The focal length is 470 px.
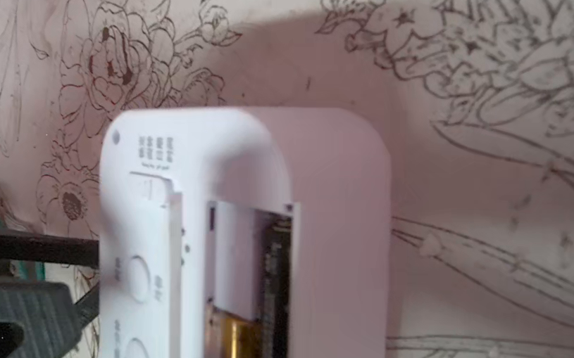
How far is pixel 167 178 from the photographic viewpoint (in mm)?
119

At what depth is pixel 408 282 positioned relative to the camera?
0.135 meters

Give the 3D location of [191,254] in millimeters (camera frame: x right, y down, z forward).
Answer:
(-24, 17, 115)

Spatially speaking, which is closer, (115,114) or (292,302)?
(292,302)

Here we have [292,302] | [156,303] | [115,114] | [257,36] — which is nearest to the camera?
[292,302]

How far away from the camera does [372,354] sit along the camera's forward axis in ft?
0.424

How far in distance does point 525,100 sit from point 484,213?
2.5cm

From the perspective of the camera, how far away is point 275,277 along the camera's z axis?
0.104 metres

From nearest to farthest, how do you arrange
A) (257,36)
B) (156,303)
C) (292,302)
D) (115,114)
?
(292,302), (156,303), (257,36), (115,114)

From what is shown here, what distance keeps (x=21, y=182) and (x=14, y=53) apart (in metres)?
0.084

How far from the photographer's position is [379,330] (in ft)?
0.432

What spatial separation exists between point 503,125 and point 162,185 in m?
0.079

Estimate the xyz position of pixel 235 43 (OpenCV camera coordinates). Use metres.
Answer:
(-0.019, -0.045, 0.167)

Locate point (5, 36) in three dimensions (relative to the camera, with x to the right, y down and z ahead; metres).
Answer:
(-0.201, -0.096, 0.302)

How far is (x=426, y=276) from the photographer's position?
13.2cm

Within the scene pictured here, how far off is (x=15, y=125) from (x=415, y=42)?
279 mm

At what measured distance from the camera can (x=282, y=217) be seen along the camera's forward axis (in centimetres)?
10.5

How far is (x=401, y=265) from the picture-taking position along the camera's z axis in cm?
13.5

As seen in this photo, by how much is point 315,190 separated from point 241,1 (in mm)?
88

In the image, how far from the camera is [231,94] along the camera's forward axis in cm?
17.0

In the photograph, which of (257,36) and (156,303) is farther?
(257,36)

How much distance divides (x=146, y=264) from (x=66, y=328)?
0.026 m

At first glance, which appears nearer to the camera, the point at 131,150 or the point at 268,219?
the point at 268,219
